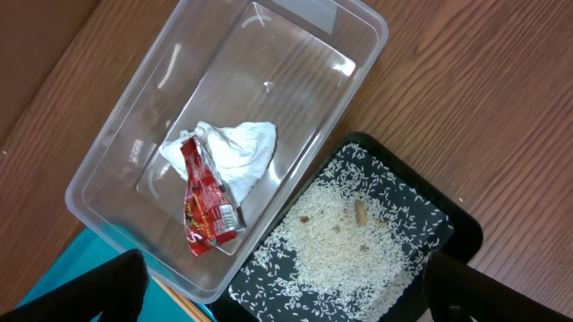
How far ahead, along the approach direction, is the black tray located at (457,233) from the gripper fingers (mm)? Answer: Looks like 201 millimetres.
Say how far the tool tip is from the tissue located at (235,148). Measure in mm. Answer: About 260 millimetres straight-line.
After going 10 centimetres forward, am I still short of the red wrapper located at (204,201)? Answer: yes
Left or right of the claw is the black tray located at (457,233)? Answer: Right.
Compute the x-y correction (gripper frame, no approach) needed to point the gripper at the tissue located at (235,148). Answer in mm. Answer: The alignment correction needed for the tissue located at (235,148) in the gripper's frame is 59 millimetres left and 59 millimetres down.
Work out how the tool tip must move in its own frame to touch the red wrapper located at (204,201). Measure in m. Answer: Move 0.094 metres left, 0.114 metres down and 0.215 metres forward.
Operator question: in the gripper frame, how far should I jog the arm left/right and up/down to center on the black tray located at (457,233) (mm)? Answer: The sideways and vertical offset from the gripper's axis to the black tray located at (457,233) is 201 millimetres right and 148 millimetres down.
